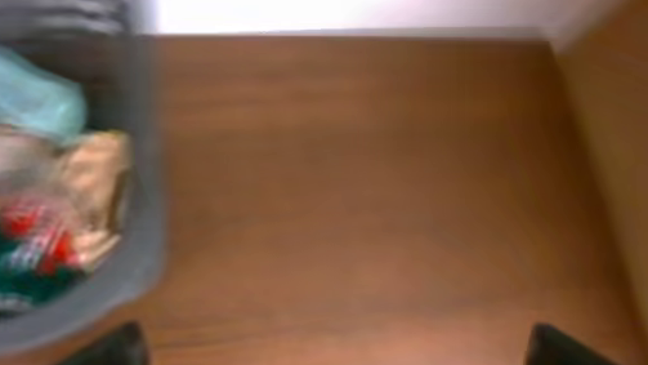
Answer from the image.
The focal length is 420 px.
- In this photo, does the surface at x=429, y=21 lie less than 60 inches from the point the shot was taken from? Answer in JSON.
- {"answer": true}
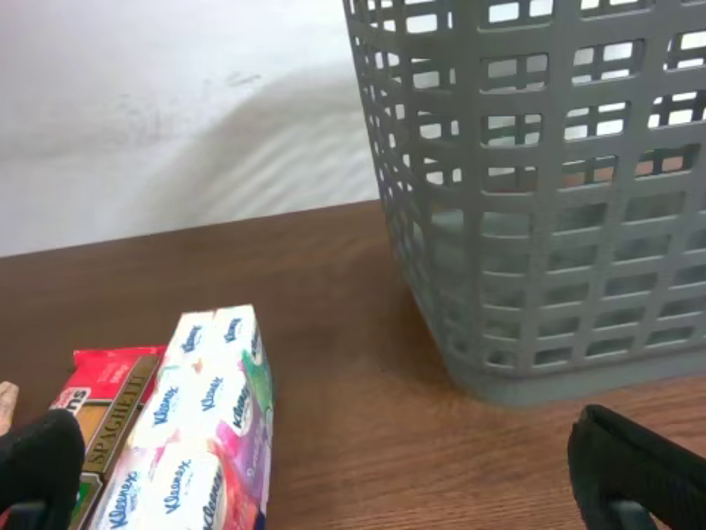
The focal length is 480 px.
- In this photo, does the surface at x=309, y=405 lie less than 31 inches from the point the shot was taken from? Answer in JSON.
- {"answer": true}
